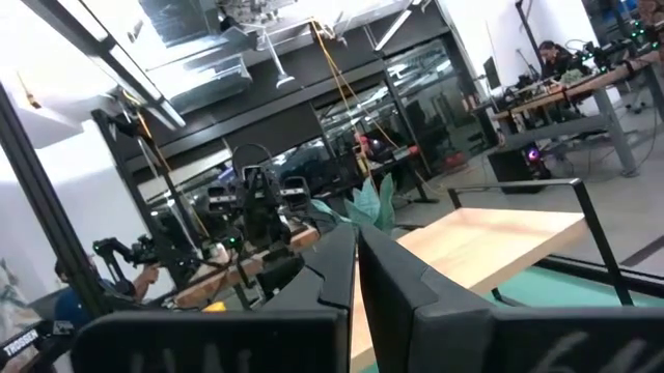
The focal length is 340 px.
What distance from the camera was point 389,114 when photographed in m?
4.451

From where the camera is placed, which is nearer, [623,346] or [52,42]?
[623,346]

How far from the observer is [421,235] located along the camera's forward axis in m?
0.422

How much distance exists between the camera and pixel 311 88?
4.336 metres

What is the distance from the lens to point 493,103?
12.368 ft

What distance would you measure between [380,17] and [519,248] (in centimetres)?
492.5

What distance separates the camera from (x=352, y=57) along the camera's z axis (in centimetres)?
450.8

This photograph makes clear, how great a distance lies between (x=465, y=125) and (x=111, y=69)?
3988mm

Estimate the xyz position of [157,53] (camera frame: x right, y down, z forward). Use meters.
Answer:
(-1.669, -1.264, 3.241)

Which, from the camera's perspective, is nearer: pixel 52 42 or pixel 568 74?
pixel 52 42

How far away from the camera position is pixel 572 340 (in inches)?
1.44

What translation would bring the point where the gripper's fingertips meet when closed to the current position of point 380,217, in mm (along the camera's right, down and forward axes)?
(83, 43, 532)

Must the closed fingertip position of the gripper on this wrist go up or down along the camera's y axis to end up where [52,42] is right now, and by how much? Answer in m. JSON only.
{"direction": "up", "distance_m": 1.093}

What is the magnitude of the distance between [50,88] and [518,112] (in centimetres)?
434.1

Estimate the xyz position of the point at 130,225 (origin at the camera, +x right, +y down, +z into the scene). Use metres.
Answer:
(-1.976, 0.404, 3.324)

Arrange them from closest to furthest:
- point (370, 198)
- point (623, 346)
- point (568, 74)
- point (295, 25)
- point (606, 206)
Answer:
point (623, 346) → point (370, 198) → point (606, 206) → point (568, 74) → point (295, 25)

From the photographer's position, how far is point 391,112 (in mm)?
4458

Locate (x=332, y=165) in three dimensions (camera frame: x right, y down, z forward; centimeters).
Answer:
(2.4, -23.5, 415.4)

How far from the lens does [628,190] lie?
7.731 ft

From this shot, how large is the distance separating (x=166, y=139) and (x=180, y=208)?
1.087 metres

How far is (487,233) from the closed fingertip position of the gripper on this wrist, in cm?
26.9

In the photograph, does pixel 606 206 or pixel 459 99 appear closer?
pixel 606 206

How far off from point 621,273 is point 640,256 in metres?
1.843

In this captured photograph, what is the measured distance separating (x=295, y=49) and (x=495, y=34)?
2.411 m

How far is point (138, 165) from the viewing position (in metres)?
3.176

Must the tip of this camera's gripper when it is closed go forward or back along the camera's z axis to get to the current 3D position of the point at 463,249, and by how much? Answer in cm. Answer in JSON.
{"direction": "forward", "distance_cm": 21.3}

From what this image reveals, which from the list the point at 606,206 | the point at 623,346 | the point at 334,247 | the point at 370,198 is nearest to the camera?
the point at 623,346
